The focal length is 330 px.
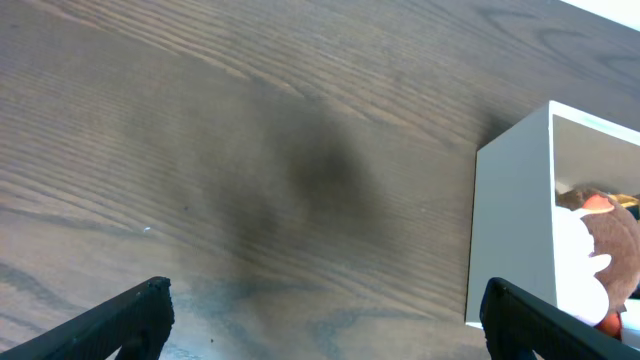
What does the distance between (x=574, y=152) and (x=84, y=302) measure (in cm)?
45.2

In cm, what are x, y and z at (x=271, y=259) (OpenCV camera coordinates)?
(-4.5, 6.8, 28.1)

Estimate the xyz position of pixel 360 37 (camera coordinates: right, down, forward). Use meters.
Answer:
(0.046, -0.177, 0.401)

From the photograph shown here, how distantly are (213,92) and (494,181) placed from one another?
295 millimetres

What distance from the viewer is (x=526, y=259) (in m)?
0.244

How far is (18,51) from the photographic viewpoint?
30.4 cm

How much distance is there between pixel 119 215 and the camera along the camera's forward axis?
26.9cm

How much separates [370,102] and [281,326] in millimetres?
247

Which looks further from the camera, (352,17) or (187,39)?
(352,17)

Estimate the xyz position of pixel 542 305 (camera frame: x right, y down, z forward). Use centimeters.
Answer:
(5.0, 2.9, 7.4)

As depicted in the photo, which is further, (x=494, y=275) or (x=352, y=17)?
(x=352, y=17)

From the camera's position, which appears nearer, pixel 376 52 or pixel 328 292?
pixel 328 292

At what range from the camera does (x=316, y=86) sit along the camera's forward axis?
0.360 metres

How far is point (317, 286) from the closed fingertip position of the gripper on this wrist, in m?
0.195

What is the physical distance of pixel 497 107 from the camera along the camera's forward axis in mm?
404

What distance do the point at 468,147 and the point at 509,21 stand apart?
24.6 cm

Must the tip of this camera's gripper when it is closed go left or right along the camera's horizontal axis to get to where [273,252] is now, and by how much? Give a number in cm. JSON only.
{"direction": "left", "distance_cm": 4.2}

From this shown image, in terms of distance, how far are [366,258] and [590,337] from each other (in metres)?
0.242

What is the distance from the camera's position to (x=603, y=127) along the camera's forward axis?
285 mm

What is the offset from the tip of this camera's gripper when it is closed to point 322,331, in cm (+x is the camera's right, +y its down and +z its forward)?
(0.0, 9.2, 17.3)

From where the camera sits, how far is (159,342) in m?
0.089

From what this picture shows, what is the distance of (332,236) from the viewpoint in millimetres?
300

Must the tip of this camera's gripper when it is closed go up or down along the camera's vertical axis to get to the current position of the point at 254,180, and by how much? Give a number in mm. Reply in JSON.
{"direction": "up", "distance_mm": 34}

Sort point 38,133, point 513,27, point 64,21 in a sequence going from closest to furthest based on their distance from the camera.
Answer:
1. point 38,133
2. point 64,21
3. point 513,27

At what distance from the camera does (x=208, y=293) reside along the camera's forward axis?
262 mm

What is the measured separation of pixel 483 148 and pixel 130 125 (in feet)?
1.191

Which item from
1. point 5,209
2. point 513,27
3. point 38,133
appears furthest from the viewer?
point 513,27
